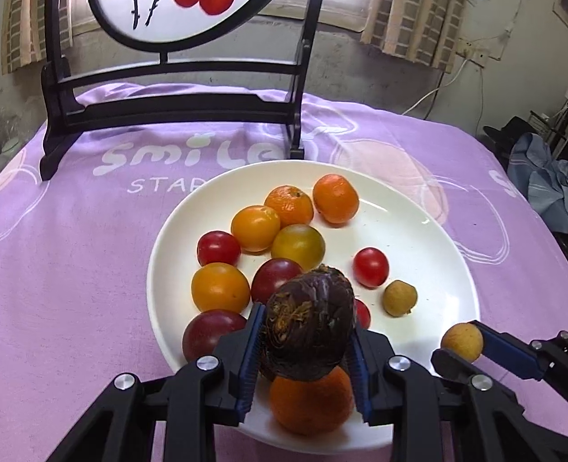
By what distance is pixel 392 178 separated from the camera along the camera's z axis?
32.5 cm

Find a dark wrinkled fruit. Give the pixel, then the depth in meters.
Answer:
[309,327], 0.086 meters

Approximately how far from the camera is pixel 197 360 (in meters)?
0.077

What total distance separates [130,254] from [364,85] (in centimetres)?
98.0

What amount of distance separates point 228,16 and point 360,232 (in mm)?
261

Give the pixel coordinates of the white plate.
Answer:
[442, 257]

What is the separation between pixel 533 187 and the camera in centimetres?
66.7

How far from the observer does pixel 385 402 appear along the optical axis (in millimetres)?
62

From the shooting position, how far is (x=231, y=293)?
0.163 meters

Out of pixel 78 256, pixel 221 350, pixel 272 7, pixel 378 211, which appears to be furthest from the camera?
pixel 272 7

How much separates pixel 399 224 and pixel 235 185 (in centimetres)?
16.3

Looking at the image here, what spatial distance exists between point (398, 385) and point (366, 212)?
0.221 meters

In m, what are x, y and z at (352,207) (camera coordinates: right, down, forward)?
(0.061, -0.021, 0.243)

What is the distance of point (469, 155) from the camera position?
1.354 feet

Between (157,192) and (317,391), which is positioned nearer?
(317,391)

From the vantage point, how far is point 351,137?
0.375 m

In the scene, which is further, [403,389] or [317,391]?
[317,391]

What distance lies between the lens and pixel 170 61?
26.9 cm

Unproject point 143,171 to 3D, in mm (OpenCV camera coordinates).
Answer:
(-157, -67, 276)
